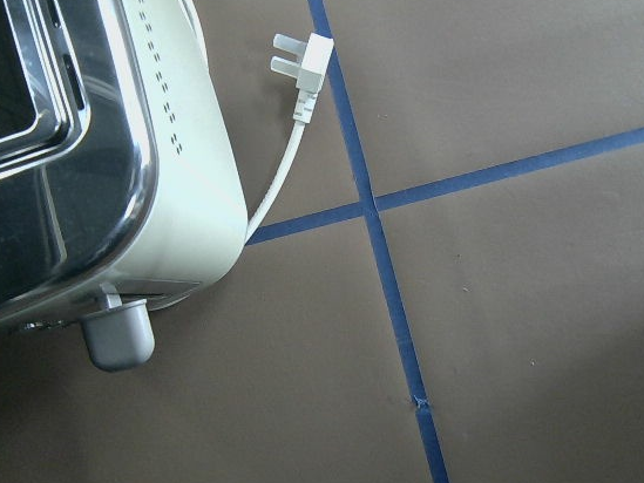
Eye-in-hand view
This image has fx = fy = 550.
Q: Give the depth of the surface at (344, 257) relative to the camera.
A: around 36.1 cm
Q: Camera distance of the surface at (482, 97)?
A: around 36.2 cm
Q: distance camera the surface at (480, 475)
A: around 34.3 cm
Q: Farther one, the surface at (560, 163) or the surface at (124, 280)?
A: the surface at (560, 163)
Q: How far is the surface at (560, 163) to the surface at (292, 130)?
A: around 17.8 cm
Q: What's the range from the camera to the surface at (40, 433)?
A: around 36.6 cm
